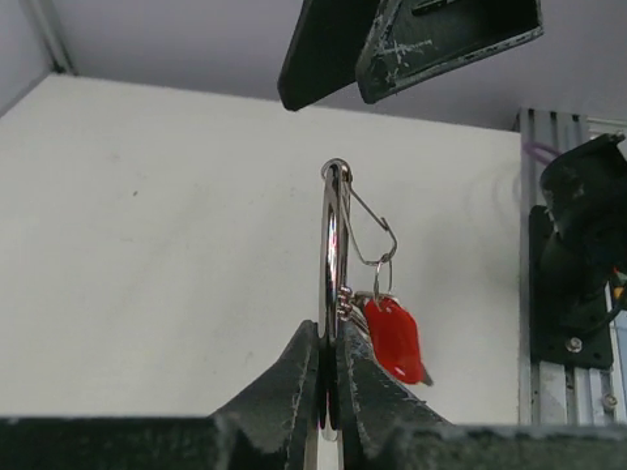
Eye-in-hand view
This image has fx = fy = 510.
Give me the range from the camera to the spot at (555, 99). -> approx. 69.9 centimeters
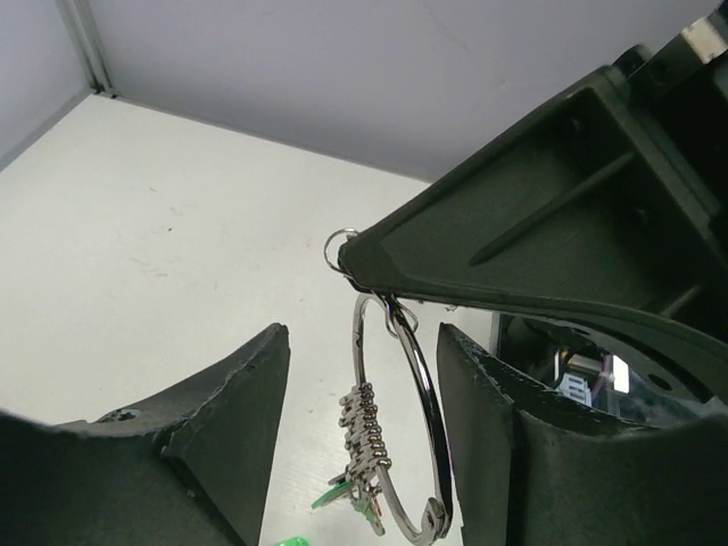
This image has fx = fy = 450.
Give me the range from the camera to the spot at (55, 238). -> approx. 55.9 centimeters
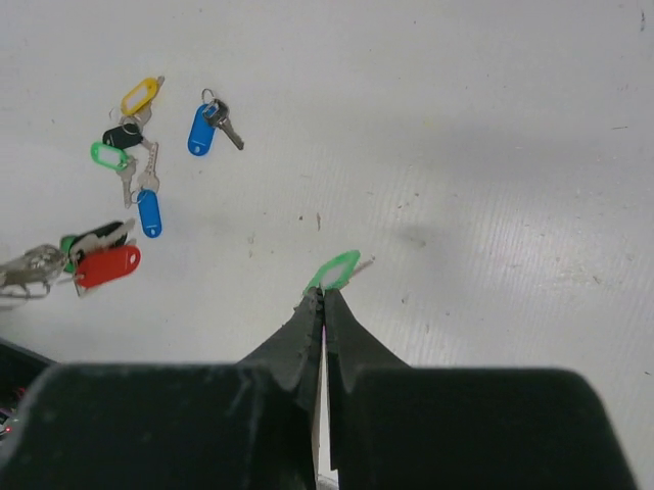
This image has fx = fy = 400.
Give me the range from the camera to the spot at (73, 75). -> approx. 41.1 centimeters
